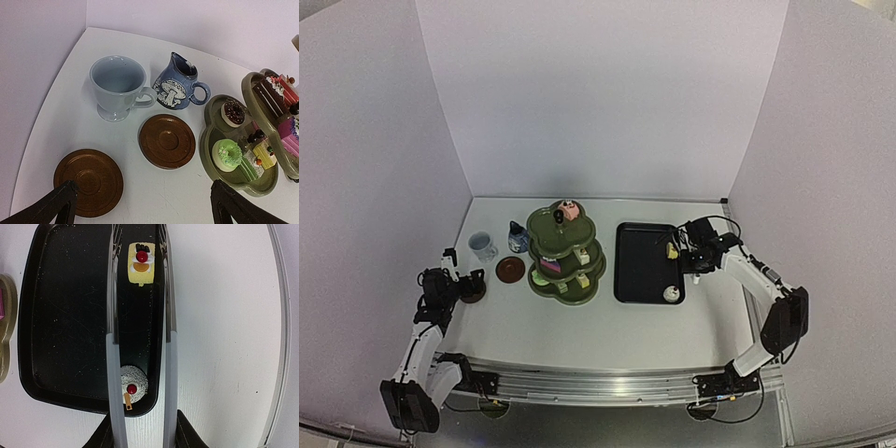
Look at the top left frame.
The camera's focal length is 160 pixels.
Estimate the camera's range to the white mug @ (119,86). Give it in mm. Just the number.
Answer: 287
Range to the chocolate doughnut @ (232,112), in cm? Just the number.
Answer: 33.8
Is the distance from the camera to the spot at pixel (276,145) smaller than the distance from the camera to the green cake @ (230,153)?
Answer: yes
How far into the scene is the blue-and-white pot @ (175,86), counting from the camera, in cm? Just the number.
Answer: 30.4
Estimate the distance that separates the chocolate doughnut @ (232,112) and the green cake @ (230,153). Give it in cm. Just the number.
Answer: 10.6
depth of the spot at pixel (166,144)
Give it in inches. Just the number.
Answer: 11.2
